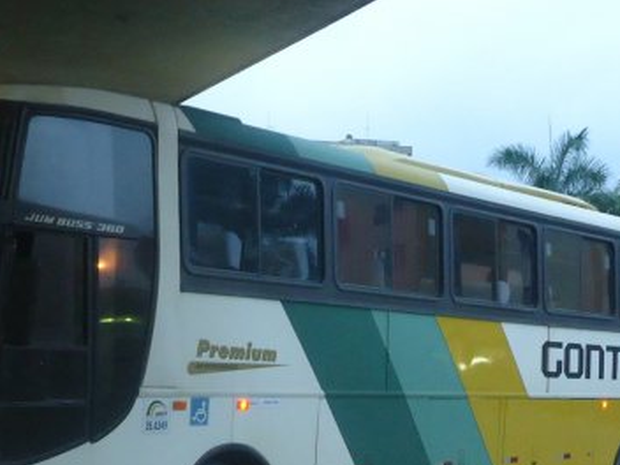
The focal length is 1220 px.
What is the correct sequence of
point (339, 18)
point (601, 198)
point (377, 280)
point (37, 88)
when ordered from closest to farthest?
1. point (37, 88)
2. point (377, 280)
3. point (339, 18)
4. point (601, 198)

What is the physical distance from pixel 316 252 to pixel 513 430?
3.45m

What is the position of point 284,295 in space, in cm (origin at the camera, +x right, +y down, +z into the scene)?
(-20, 48, 931)

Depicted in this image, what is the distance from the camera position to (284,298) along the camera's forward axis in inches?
366

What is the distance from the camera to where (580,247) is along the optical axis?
520 inches

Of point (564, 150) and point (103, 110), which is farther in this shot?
point (564, 150)

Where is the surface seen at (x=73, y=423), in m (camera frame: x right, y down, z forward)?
(-1.46, 1.18, 7.39)

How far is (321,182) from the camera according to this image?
9872mm

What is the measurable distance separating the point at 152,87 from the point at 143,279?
8000 millimetres

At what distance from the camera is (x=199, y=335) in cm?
849

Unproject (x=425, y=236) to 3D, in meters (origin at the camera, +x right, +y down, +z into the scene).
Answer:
(1.02, 0.04, 10.97)

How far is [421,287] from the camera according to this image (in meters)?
10.8

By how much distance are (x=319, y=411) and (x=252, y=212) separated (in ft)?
5.52

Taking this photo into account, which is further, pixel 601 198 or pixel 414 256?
pixel 601 198

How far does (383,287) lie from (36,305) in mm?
3825

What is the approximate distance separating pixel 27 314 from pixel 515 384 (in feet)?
20.1

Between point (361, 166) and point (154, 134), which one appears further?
point (361, 166)

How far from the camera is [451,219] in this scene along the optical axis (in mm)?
11289

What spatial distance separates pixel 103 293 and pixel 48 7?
18.7 ft

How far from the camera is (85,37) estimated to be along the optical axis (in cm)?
1348

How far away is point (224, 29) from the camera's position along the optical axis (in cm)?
1295

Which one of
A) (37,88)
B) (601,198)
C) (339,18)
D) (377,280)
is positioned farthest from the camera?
(601,198)

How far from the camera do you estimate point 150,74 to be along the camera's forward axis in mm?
15025
